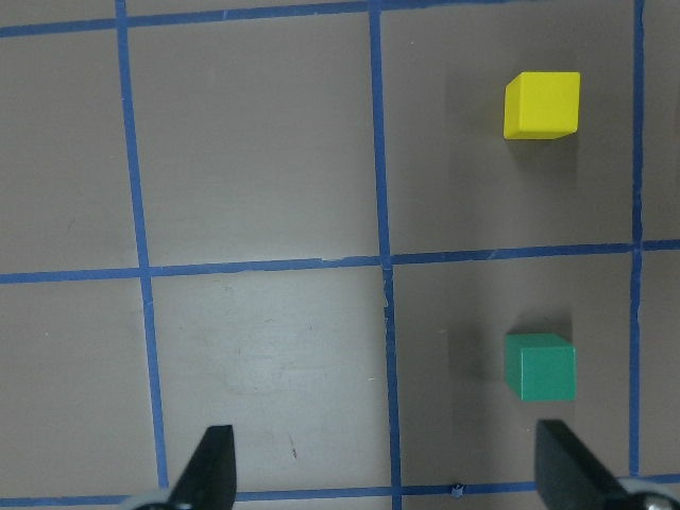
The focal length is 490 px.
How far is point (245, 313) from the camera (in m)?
0.490
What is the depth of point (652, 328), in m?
0.481
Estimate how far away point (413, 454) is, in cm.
50.0
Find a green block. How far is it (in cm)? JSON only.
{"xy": [541, 367], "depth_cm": 43.7}
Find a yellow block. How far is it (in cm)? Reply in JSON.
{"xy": [542, 104], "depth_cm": 41.7}
